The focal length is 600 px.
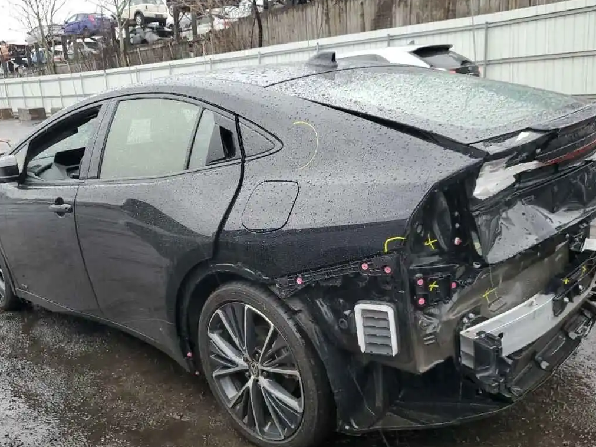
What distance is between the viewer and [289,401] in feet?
8.38

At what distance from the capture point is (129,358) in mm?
3807

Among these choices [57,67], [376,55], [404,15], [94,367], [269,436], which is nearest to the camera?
[269,436]

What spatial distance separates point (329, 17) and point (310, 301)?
740 inches

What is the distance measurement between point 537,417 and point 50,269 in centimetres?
296

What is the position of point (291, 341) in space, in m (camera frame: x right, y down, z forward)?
(-0.03, 0.48, 2.42)

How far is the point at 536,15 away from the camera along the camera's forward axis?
45.4ft

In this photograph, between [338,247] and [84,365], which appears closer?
[338,247]

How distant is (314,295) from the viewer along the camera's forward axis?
234 cm

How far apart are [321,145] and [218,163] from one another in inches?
21.9

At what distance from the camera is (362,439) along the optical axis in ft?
8.95

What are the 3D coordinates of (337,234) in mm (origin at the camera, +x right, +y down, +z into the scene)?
(147, 41, 2219)

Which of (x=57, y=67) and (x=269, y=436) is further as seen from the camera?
(x=57, y=67)

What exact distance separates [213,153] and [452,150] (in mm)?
1143

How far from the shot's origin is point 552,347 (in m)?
2.59

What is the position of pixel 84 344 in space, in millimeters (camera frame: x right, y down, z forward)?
(-1457, 826, 4056)

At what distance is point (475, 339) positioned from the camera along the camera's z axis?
2.14m

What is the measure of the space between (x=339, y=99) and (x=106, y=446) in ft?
6.54

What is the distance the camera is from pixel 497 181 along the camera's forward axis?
2.17 m

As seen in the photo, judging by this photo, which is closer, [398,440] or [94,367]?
[398,440]

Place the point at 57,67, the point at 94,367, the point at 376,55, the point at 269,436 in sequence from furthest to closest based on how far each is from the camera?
the point at 57,67 > the point at 376,55 > the point at 94,367 > the point at 269,436

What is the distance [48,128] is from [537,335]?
3227mm

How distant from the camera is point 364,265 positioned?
216 centimetres
